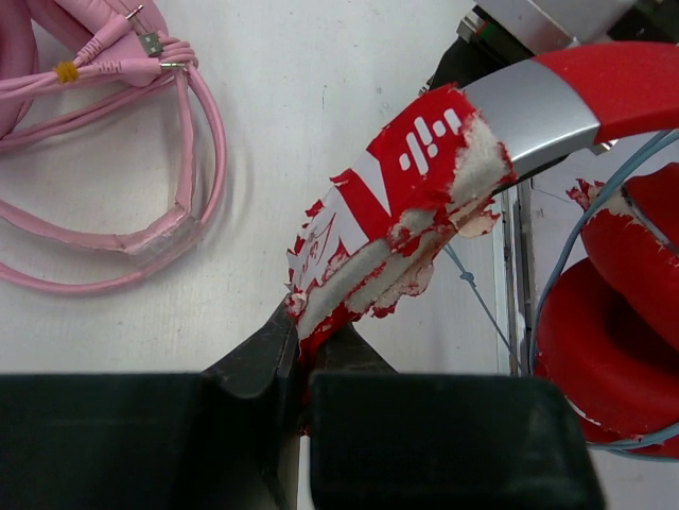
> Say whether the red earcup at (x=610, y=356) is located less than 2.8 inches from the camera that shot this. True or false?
false
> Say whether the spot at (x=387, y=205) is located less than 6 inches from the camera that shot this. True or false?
true
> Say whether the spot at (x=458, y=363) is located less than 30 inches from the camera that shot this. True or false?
true
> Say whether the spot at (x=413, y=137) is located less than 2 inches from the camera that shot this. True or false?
false
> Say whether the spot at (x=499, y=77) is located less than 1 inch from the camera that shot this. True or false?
false
